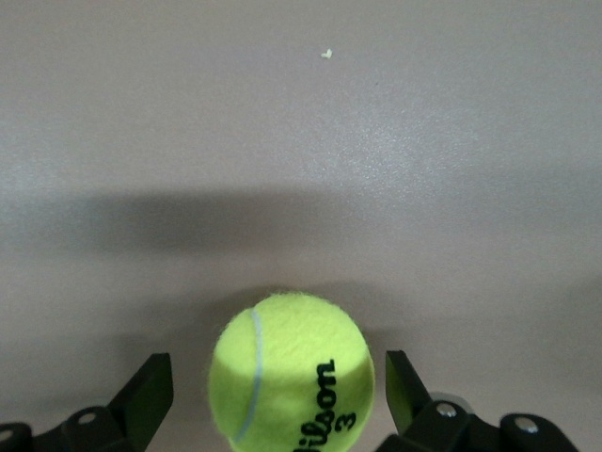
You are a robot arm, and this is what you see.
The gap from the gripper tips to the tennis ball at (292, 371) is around 4.4 centimetres.
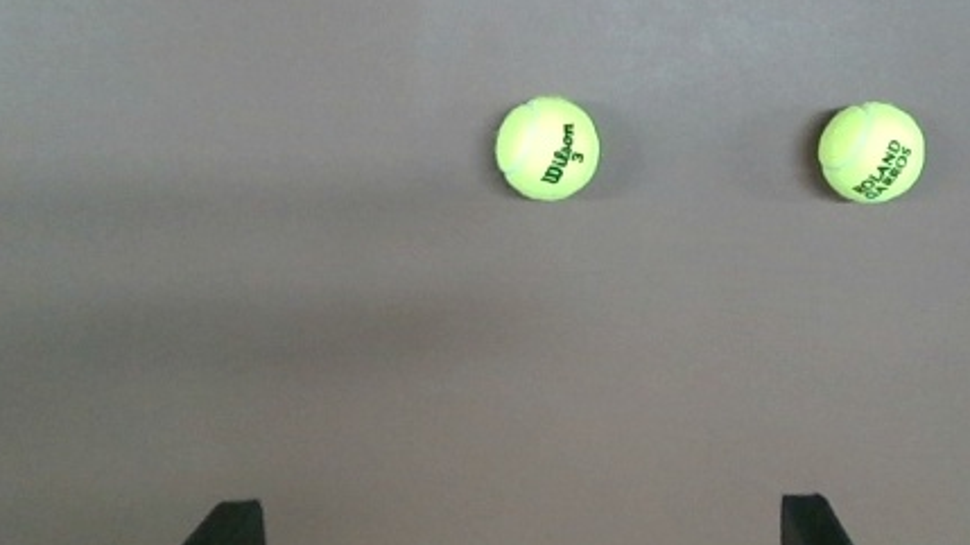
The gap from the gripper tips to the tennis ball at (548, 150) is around 39.1 centimetres.
